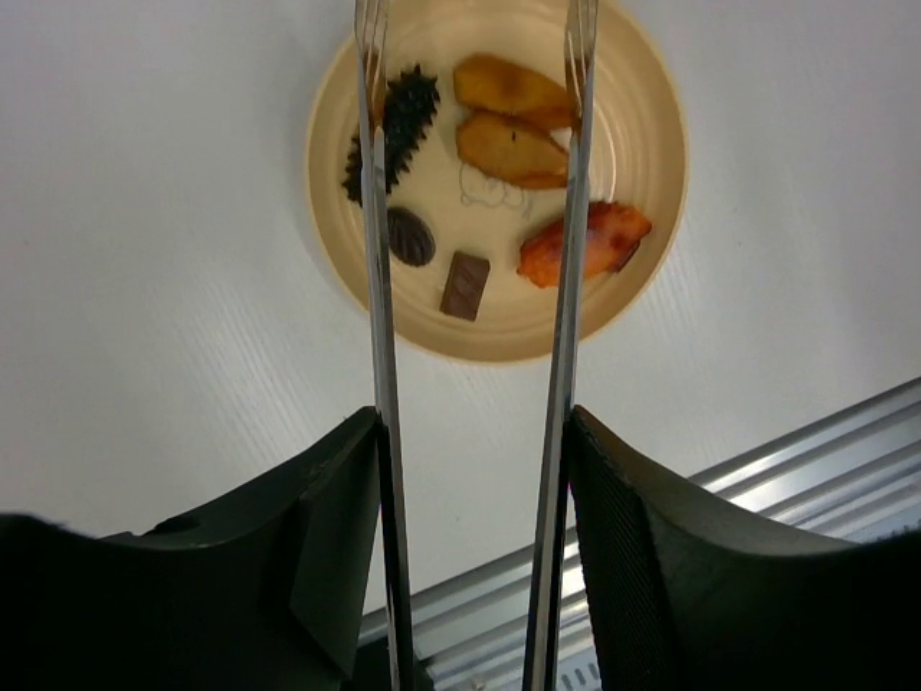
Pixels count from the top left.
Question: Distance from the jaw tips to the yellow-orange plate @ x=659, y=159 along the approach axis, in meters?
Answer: 0.194m

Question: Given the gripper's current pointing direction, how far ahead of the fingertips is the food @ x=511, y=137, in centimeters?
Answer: 18.4cm

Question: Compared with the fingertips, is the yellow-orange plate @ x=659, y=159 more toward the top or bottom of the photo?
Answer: Top

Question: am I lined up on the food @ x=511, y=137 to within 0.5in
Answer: No

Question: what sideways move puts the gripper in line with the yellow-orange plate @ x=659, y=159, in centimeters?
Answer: 10.2cm right

